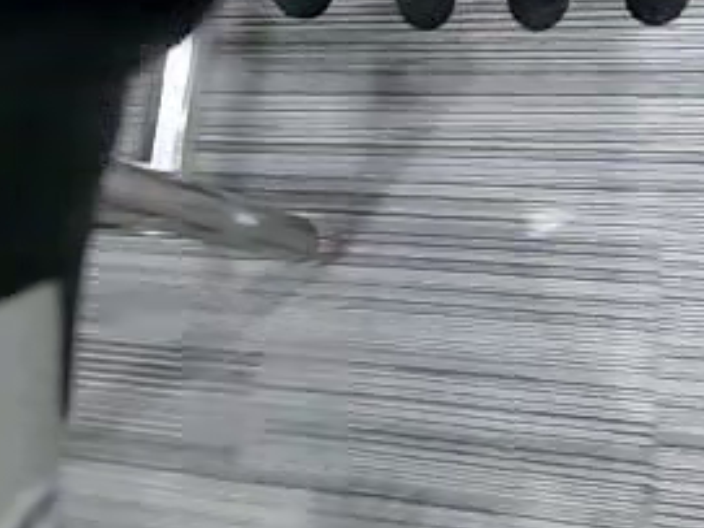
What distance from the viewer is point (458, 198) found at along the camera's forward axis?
1.865ft

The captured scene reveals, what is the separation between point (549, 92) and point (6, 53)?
1.720ft

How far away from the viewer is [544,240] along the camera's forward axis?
1.788ft

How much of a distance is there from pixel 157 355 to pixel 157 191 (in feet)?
0.65

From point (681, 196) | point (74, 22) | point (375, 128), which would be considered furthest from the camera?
point (375, 128)

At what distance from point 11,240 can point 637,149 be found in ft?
1.68

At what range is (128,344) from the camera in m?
0.66

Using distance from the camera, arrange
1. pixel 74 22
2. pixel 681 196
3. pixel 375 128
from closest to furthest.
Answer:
pixel 74 22 → pixel 681 196 → pixel 375 128

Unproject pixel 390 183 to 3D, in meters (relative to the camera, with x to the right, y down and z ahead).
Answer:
(0.028, -0.058, 0.588)

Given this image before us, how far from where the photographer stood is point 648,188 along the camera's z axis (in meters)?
0.52

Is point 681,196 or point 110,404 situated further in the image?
point 110,404

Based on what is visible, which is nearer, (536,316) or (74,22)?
(74,22)

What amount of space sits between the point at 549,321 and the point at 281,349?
19.5cm

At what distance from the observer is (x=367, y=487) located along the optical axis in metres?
0.59

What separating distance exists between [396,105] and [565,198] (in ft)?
0.47

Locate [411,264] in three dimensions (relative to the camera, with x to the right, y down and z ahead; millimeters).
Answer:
(43, 0, 581)

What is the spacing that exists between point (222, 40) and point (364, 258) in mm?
210

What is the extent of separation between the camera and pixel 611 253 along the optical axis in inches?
20.81

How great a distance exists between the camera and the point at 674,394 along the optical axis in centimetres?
51.3

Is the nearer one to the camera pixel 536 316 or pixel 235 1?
pixel 536 316

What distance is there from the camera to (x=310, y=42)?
61.7 cm

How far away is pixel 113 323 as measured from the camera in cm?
66.9

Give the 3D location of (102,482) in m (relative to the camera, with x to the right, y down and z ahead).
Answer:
(-0.180, 0.158, 0.668)
